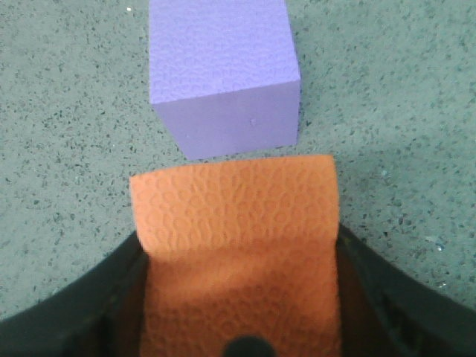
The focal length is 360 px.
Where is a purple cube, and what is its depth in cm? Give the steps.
Position in the image: (225, 78)
Edge pixels: (149, 79), (300, 79)
Size in the image = 300 - 149 = 151 px
True size ≈ 6.0 cm
Distance from the camera = focal length · true size / size in the image = 360 · 6.0 / 151 = 14.3 cm
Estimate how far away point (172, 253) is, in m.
0.094
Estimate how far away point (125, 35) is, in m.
0.241
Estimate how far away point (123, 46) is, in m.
0.238
